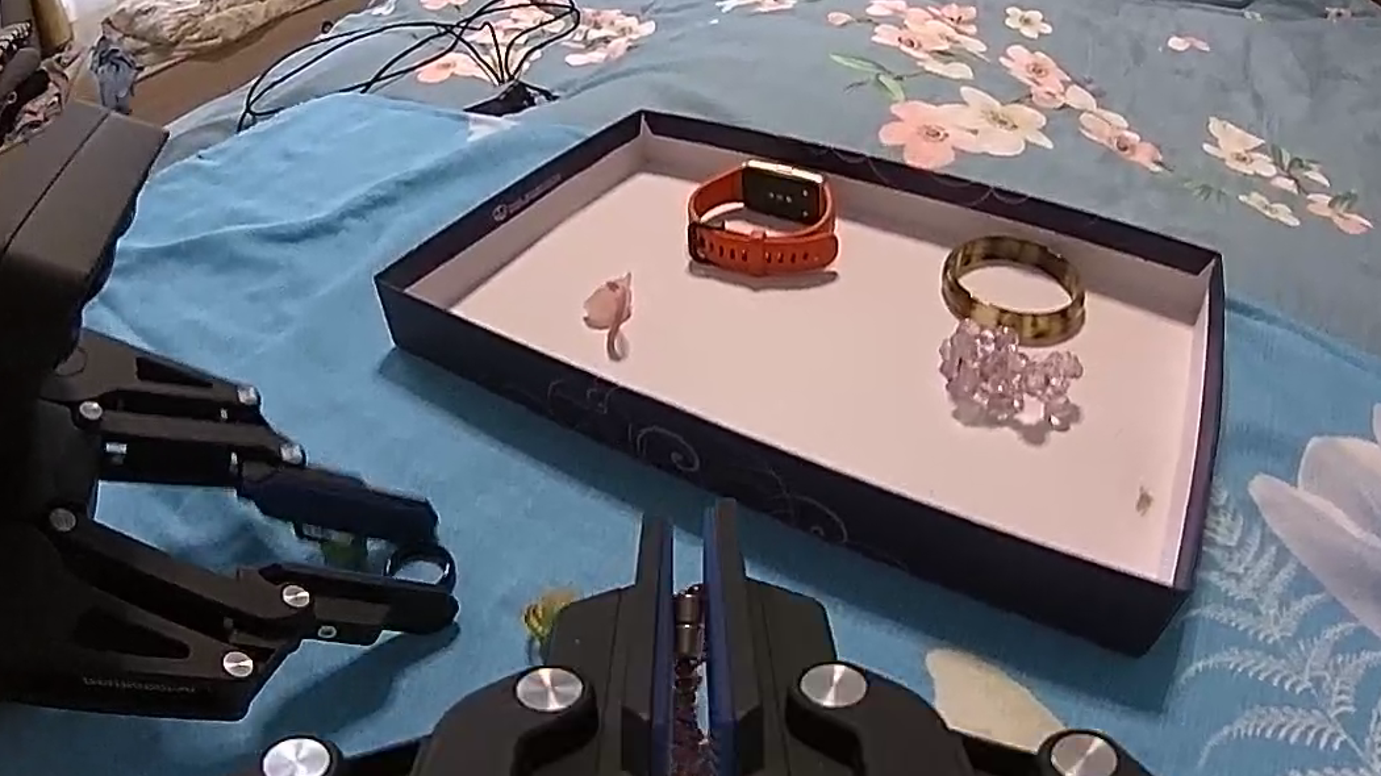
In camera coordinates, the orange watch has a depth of 372 mm.
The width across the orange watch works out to 70 mm.
